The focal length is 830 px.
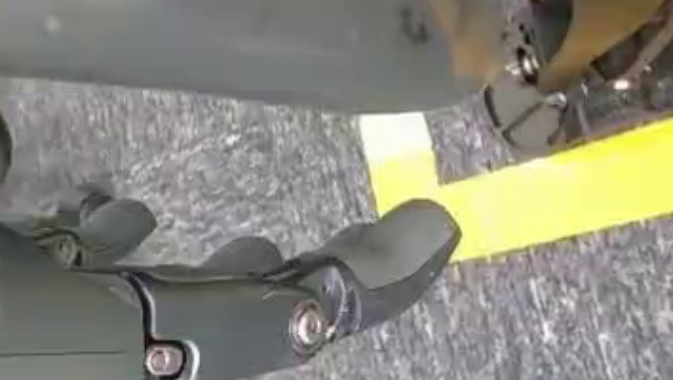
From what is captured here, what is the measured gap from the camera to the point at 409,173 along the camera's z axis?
0.688m

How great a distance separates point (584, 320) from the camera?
605mm

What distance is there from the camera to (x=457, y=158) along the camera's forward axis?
664mm

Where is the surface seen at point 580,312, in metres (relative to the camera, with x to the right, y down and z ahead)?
(0.168, 0.086, 0.608)

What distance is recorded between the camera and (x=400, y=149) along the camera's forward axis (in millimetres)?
692

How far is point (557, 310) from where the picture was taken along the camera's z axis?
0.615 metres

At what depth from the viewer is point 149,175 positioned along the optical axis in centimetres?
85.6

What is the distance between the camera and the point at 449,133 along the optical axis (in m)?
0.668

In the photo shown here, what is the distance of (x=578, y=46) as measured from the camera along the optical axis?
446mm

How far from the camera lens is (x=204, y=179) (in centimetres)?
81.2

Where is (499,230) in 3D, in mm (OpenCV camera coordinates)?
(119, 30, 642)

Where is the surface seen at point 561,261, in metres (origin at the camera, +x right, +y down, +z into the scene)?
(0.158, 0.050, 0.615)
